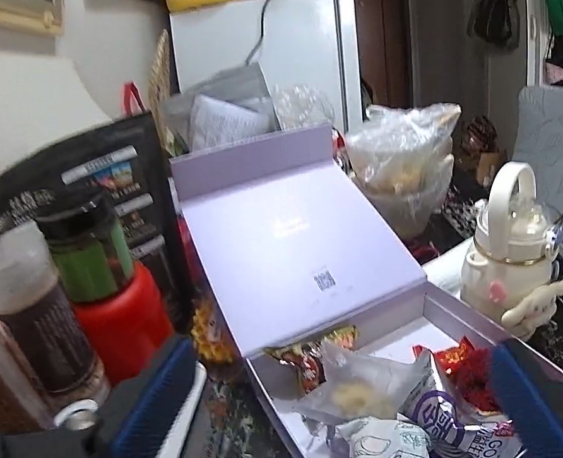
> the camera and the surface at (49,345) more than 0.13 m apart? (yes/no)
Yes
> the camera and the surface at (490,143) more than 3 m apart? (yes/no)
No
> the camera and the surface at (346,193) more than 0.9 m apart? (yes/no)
No
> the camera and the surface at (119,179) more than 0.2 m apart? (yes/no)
Yes
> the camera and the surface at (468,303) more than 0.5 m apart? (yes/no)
No
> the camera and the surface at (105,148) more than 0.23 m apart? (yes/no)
Yes
